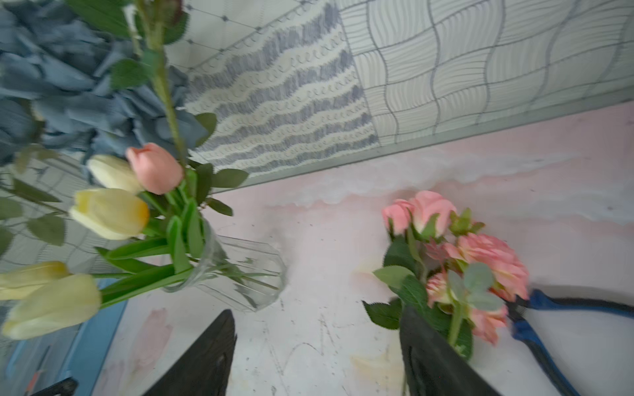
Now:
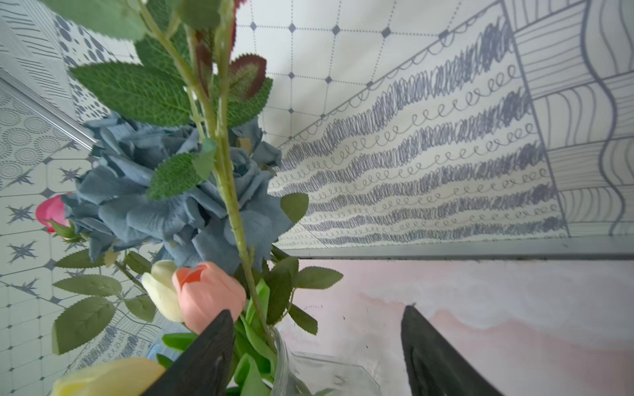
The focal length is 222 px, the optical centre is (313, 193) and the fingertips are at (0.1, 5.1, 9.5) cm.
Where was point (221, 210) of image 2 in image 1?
[154, 111]
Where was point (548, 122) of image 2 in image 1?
[361, 71]
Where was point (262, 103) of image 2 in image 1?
[182, 30]
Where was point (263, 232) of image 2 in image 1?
[186, 133]
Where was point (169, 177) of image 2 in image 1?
[123, 73]
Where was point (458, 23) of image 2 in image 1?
out of view
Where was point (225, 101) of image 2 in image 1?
[160, 24]
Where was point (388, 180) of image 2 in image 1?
[278, 111]
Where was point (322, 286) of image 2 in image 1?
[230, 185]
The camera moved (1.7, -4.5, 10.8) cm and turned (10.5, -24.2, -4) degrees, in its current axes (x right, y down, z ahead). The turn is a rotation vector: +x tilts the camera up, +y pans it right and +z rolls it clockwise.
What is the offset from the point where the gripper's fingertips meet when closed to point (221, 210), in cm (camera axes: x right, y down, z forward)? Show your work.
Same point in image 1: (154, 111)
Lens distortion: small
Corrected for the turn = (154, 111) rotated by (-10.5, 24.2, 4) degrees = (275, 159)
Parallax in x = 275 - 221 = 54 px
Pixels from centre = 275 - 313 = -38 px
Depth = (focal length * move right - pixels from centre * move ahead) / parallax = (222 * 1.7 - (-38) * 10.8) / 54 = (377.4 - (-410.4)) / 54 = 787.8 / 54 = 14.6 cm
Right of the camera = (x - centre x) * depth / focal length = (221 - 313) * 14.6 / 222 = -6.1 cm
Down from the camera = (y - centre y) * depth / focal length = (210 - 193) * 14.6 / 222 = 1.1 cm
From the fingertips = (right, down, depth) - fingertips = (-6.1, 1.1, 14.6) - (0.1, 5.1, 9.5) = (-6.2, -4.0, 5.1) cm
Would the fingertips close on that exact spot? no
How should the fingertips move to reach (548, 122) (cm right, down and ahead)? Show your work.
Same point in image 1: (361, 71)
Lens distortion: small
Corrected for the turn = (361, 71) rotated by (-10.5, 24.2, 4) degrees = (476, 108)
Parallax in x = 476 - 548 = -72 px
Pixels from centre = 476 - 313 = 163 px
Depth = (focal length * move right - pixels from centre * move ahead) / parallax = (222 * 1.7 - 163 * 10.8) / (-72) = (377.4 - 1760.4) / (-72) = -1383 / (-72) = 19.2 cm
Right of the camera: about 20.4 cm
Down from the camera: about -5.7 cm
From the fingertips = (right, down, depth) - fingertips = (20.4, -5.7, 19.2) - (0.1, 5.1, 9.5) = (20.3, -10.8, 9.7) cm
Would the fingertips close on that exact spot? no
